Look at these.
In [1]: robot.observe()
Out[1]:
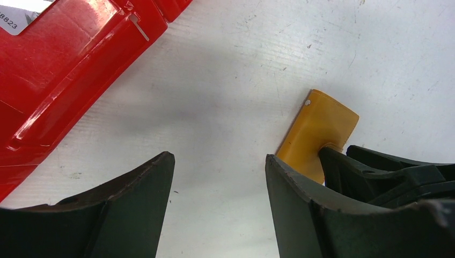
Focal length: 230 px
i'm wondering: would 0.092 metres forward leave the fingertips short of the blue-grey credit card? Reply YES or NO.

NO.

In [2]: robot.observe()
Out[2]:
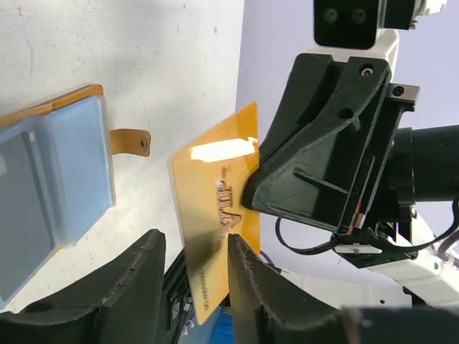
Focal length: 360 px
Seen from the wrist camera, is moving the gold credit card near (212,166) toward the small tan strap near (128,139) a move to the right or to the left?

Left.

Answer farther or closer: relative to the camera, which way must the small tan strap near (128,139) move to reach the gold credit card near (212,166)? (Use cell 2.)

Closer.

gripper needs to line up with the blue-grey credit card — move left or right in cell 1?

Left.

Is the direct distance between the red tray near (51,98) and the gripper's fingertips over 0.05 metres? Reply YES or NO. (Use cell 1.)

YES.

